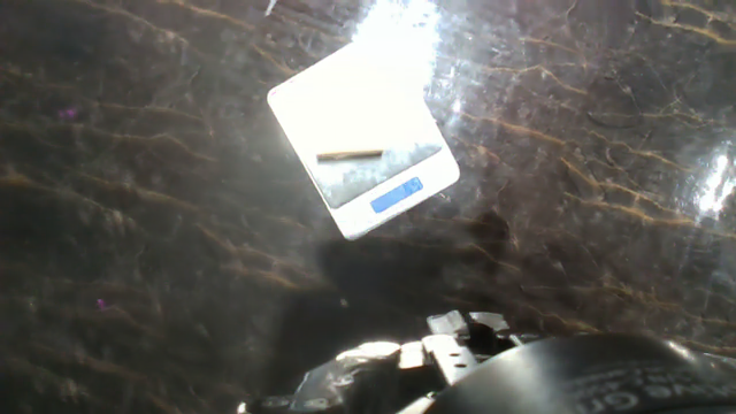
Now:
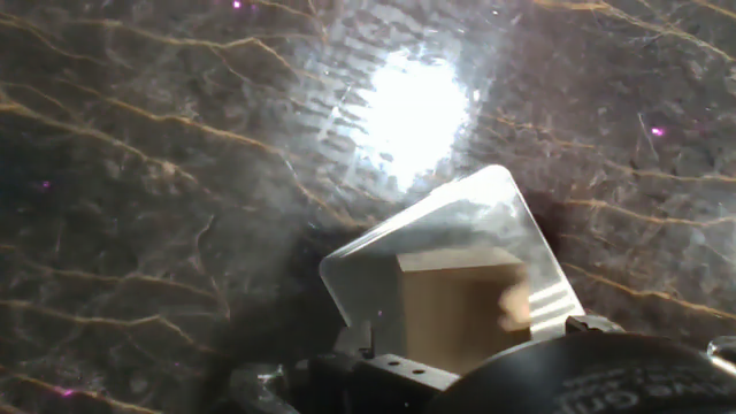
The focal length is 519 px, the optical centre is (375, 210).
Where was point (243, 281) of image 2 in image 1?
[221, 109]
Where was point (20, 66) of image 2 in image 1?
out of view
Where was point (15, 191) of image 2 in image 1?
[72, 52]
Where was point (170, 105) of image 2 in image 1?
out of view
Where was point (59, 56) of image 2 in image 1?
out of view
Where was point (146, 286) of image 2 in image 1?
[159, 113]
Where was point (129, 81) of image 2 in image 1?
out of view
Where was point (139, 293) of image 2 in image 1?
[155, 118]
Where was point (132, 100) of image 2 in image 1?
out of view
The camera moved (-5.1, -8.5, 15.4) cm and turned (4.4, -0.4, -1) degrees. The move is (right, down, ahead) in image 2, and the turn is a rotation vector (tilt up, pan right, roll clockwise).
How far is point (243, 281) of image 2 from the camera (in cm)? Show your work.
Same point in image 1: (221, 109)
Lens distortion: small
Without the rotation = (221, 109) rotated by (-4.4, 0.4, 1) degrees = (228, 147)
Disparity in y = 147 - 281 = -134 px
Pixels from centre = 147 - 210 = -63 px
Depth = (focal length * move down - pixels from centre * move ahead) / disparity = (519 * (-8.5) - (-63) * 15.4) / (-134) = (-4411.5 - (-970.2)) / (-134) = -3441.3 / (-134) = 25.7 cm
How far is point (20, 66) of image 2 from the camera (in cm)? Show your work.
Same point in image 1: out of view, so can't triangulate
Depth ~ 25.6 cm
